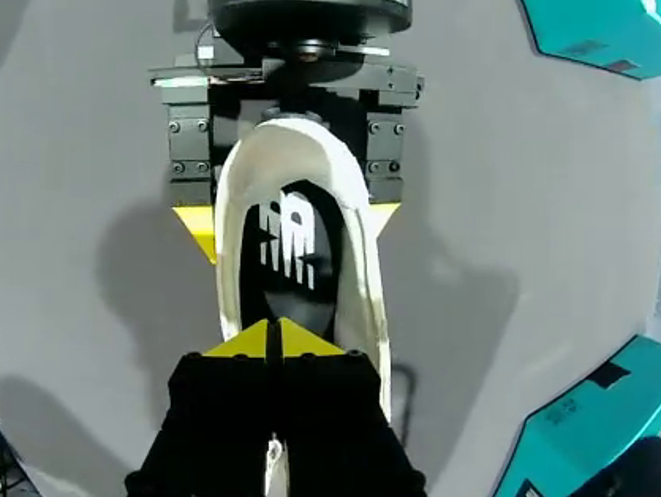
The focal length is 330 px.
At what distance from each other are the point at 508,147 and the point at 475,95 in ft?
0.17

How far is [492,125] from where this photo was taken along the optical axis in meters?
0.24

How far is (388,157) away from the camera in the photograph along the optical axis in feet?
0.56

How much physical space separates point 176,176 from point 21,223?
168 mm

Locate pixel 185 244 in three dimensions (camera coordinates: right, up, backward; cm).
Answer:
(-9.6, 0.1, -21.0)

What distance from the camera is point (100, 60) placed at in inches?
6.75

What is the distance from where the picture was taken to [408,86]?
0.14m

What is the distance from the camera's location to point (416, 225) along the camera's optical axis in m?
0.24

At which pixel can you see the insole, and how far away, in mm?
[291,254], 180 mm

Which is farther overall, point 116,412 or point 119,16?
point 116,412

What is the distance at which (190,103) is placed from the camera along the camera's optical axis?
13.6 cm

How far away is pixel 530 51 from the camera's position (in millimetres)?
241

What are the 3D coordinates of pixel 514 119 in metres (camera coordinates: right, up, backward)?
(0.166, 0.103, -0.247)

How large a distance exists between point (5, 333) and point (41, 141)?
181 mm

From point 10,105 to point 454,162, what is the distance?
363 millimetres

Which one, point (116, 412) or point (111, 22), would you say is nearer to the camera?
point (111, 22)

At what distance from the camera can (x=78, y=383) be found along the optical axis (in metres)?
0.21
